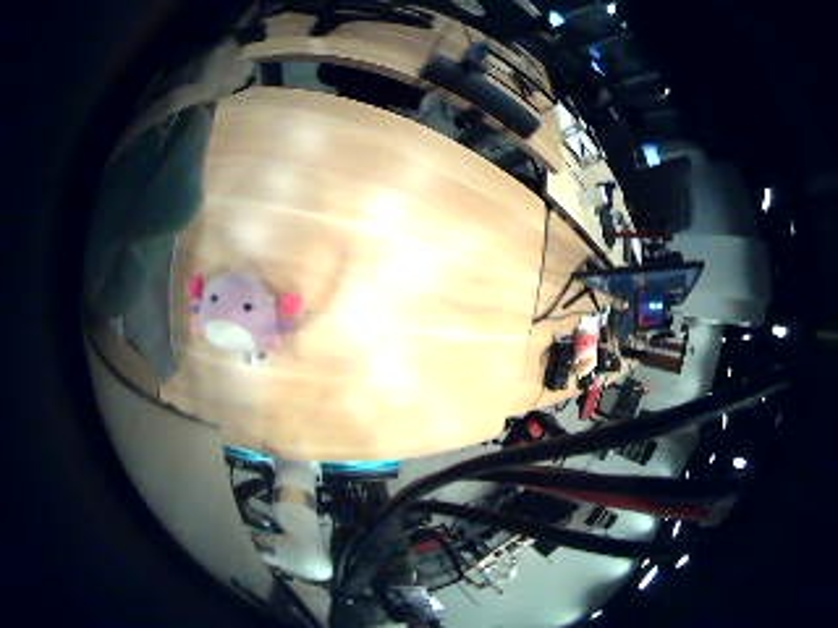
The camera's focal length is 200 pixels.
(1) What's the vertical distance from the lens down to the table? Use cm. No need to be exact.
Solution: 35 cm
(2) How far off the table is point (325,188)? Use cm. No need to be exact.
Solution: 0 cm
